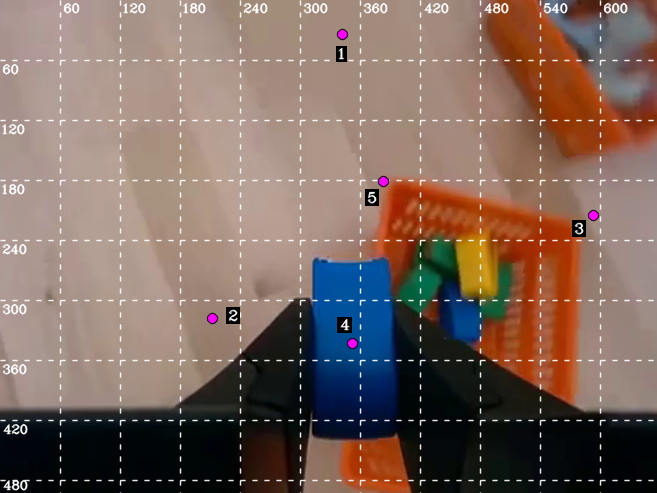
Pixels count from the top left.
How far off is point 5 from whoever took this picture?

29.8 cm

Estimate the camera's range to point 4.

8.9 cm

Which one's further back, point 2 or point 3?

point 3

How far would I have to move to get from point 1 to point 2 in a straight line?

21.8 cm

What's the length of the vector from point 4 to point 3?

30.1 cm

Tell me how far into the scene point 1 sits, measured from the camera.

31.9 cm

